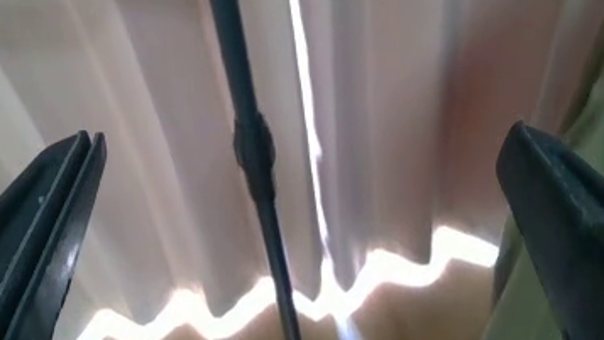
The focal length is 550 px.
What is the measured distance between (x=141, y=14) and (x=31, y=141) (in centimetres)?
26.6

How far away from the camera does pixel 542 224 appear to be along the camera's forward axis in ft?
0.55

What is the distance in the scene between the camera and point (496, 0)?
0.83 meters

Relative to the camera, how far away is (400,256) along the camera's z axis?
50.08 inches

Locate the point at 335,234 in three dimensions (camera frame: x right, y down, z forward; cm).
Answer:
(6.7, 13.3, 115.0)

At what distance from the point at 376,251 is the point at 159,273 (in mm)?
480

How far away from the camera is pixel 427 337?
1191 mm

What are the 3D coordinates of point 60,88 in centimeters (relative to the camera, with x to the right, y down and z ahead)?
(-33.5, -11.2, 73.1)

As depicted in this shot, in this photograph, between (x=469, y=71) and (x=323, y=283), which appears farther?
(x=323, y=283)

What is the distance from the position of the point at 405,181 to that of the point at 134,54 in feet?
1.93

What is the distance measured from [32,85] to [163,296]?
581 mm

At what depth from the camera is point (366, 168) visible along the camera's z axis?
1031 mm

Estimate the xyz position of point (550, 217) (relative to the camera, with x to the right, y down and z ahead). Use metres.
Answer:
(0.070, 0.013, 0.161)

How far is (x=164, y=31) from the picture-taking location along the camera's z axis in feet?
2.32

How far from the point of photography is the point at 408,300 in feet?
4.11

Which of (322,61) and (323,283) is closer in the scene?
(322,61)

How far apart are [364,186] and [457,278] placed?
1.247 feet

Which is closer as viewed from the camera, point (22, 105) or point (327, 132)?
point (22, 105)

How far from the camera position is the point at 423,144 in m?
1.02

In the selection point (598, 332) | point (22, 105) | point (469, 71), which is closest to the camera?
point (598, 332)

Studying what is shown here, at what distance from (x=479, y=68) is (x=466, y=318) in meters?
0.57

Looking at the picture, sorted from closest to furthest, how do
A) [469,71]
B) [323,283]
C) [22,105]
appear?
[22,105], [469,71], [323,283]

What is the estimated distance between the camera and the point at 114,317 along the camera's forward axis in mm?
1166
